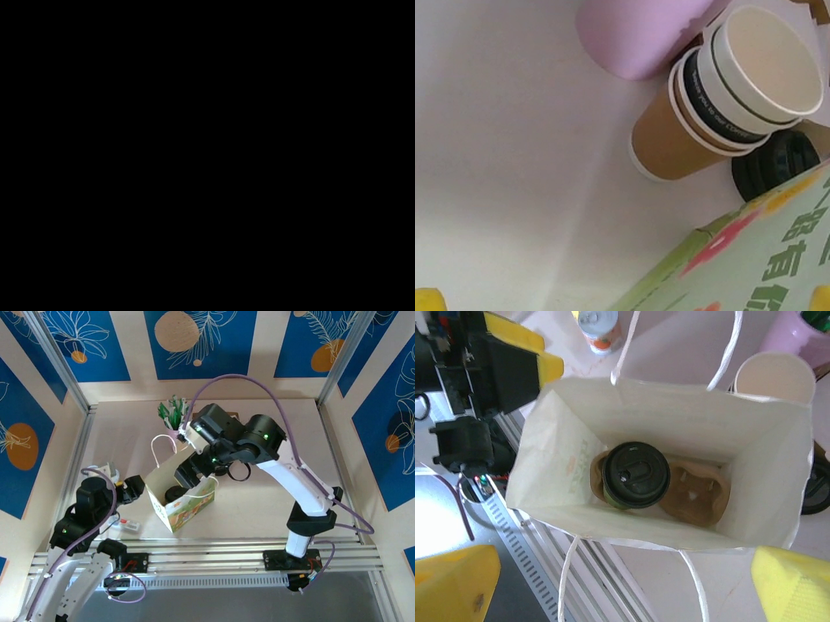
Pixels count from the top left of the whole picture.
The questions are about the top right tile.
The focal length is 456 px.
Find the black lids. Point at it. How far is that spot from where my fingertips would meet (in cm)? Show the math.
Where the fingertips would meet: at (628, 310), depth ≈ 9.4 cm
Black lids: at (776, 164), depth ≈ 42.4 cm
Ahead = object depth - fingertip depth = 42.4 - 9.4 = 33.0 cm
Right of the fingertips ≈ 14.4 cm
Down from the fingertips ≈ -1.3 cm
Straight-line distance = √(ahead² + right² + down²) = √(33.0² + 14.4² + (-1.3)²) = 36.0 cm
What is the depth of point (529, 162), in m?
0.354
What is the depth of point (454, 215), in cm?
31.1
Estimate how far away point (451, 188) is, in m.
0.318
